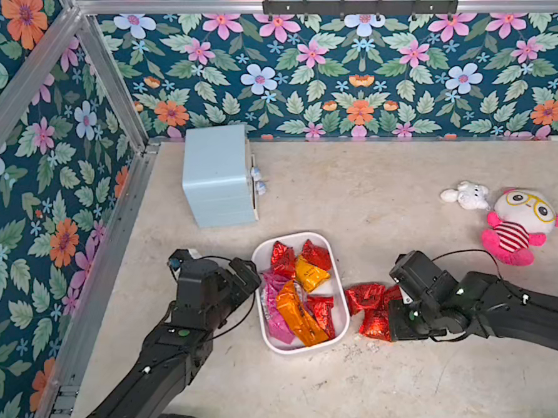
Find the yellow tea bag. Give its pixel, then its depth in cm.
(311, 278), 92.1 cm
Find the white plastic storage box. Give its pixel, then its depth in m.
(304, 302), 0.895 m
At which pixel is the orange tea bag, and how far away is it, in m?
(288, 300), 0.867 m
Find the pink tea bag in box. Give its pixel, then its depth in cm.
(278, 327), 85.3 cm
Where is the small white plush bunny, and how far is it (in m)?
(468, 194), 1.065 m
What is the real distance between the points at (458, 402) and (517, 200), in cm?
44.3
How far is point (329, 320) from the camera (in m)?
0.887
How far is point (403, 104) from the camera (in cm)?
117.8
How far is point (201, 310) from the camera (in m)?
0.672
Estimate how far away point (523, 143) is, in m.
1.234
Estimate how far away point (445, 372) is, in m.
0.854
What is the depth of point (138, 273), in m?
0.983
